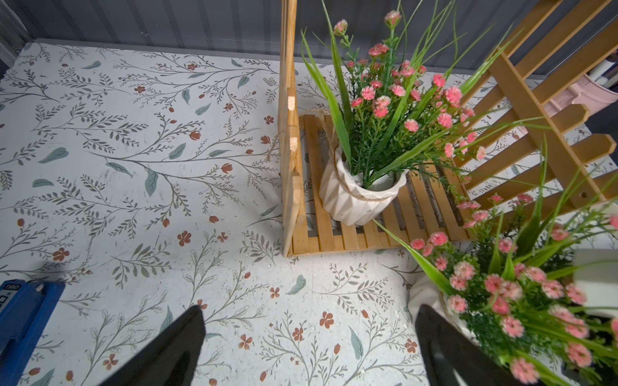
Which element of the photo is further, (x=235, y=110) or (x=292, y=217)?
(x=235, y=110)

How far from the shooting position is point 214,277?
257 mm

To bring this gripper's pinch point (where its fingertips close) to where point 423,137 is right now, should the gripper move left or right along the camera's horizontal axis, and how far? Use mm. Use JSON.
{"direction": "right", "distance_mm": 94}

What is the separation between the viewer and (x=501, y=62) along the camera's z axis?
0.283 metres

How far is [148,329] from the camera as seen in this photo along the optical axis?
0.748 ft

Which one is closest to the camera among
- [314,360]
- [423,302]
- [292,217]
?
[292,217]

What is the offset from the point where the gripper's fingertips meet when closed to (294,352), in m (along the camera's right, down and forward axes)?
(-0.016, 0.115, 0.143)

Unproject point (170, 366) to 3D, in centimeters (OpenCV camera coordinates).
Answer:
(-4.7, 5.6, 7.4)

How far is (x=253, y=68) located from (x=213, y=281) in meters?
0.356

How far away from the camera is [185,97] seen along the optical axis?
14.15 inches

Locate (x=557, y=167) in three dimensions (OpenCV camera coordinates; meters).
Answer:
(0.262, -0.025, 0.228)

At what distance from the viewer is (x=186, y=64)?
1.281 ft

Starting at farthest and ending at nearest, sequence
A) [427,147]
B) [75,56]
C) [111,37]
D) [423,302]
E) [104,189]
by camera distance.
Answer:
[111,37]
[75,56]
[104,189]
[423,302]
[427,147]

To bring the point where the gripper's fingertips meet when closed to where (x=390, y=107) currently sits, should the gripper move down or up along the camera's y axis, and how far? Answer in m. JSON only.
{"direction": "up", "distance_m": 0.114}

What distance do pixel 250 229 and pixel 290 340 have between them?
132mm

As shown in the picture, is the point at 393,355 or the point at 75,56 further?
the point at 75,56

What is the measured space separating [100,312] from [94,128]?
241 millimetres

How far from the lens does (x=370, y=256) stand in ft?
0.970

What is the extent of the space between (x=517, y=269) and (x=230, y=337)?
269 millimetres

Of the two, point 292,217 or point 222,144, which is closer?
point 292,217

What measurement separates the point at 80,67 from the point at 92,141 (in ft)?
0.486

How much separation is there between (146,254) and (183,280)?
5.5 centimetres

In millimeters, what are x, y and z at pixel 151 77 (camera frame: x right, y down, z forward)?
(-266, -183, 367)

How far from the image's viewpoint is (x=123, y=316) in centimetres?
22.9

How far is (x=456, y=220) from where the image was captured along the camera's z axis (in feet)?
1.069

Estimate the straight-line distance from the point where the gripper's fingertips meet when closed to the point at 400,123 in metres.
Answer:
0.154

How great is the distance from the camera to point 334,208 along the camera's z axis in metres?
0.264
